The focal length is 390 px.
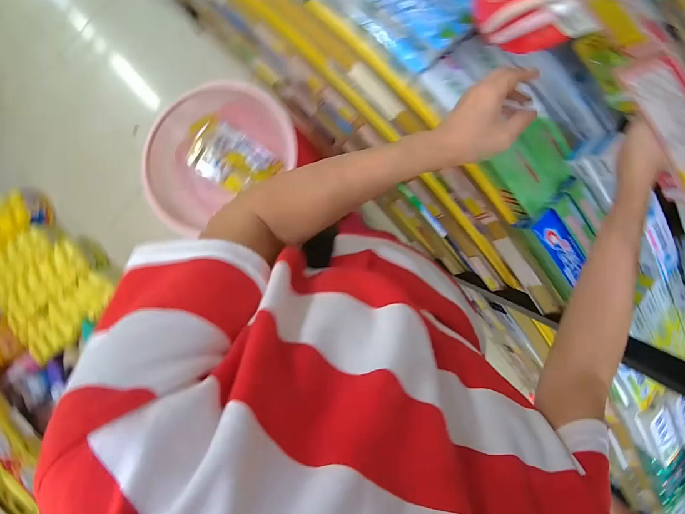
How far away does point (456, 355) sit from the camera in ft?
0.931

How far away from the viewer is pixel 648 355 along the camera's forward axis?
0.329 meters

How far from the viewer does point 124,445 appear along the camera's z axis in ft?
0.338

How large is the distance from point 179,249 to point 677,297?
0.636 metres

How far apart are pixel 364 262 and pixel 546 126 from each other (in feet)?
1.083

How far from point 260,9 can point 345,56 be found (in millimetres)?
223

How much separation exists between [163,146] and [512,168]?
2.418 ft

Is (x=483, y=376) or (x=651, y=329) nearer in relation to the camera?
(x=483, y=376)

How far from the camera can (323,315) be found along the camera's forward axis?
22.0 centimetres

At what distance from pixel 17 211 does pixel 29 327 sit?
42.9cm

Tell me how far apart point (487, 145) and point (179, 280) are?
0.287 metres

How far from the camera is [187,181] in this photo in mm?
806

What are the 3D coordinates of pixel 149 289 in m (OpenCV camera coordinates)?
(-0.117, 0.018, 0.213)

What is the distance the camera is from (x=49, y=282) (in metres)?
1.038

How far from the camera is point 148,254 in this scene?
0.241m

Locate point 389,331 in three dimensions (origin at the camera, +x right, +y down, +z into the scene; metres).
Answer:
(0.028, 0.043, 0.223)

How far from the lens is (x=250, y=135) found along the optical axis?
77.0 centimetres

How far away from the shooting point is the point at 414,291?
366 millimetres

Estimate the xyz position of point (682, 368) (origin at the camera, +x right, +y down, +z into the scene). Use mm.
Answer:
(372, 111, 282)
